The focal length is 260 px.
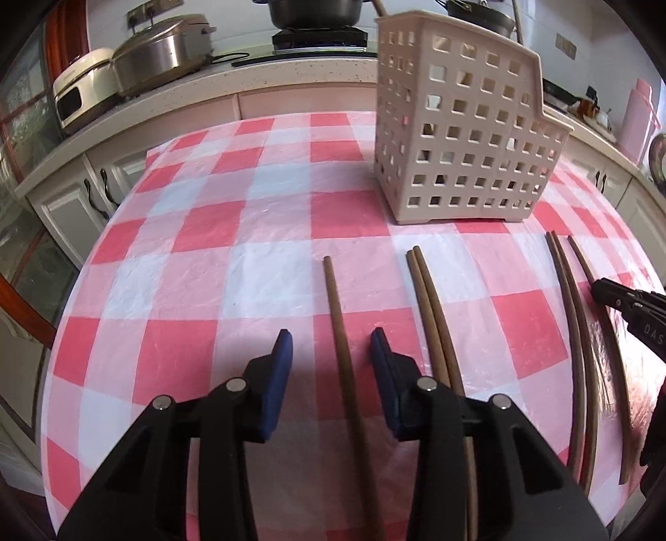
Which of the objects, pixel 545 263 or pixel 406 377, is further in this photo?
pixel 545 263

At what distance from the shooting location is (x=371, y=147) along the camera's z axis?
272mm

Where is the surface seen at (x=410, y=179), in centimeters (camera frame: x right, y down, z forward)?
(5.0, -6.1, 15.2)

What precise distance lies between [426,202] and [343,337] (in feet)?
0.36

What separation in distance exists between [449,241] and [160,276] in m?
0.22

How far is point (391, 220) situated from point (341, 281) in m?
0.07

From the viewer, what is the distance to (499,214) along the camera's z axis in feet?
0.60

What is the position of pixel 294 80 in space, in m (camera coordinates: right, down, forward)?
(-0.057, -0.290, 0.303)

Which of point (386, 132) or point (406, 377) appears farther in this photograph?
point (386, 132)

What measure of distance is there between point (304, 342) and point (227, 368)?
0.147 feet

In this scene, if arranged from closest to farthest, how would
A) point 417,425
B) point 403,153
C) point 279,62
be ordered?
point 417,425
point 403,153
point 279,62

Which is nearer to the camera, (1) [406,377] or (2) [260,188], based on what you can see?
(1) [406,377]

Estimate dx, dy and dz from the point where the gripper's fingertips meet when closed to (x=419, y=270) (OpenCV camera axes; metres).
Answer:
(0.056, -0.037, 0.027)

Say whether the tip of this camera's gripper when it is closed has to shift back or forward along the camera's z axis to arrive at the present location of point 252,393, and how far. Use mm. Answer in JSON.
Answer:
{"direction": "back", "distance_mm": 56}

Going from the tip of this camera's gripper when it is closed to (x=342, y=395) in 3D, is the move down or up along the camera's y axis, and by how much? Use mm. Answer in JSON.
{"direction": "down", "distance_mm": 24}

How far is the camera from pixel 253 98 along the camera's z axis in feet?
1.09

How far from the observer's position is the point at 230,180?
9.25 inches

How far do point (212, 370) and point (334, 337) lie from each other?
0.228ft

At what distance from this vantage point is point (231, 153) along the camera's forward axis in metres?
0.28

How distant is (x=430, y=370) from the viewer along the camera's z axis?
12.1cm

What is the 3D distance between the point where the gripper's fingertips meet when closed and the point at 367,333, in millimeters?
20

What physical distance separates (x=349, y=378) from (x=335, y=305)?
4.3 centimetres

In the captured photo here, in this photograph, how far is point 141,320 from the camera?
0.14 m

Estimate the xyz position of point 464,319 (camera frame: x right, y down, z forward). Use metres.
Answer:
(0.079, 0.027, 0.137)

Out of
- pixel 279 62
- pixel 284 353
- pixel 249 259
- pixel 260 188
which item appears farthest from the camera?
pixel 279 62

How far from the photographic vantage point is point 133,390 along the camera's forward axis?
0.11 metres

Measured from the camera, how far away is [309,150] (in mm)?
269
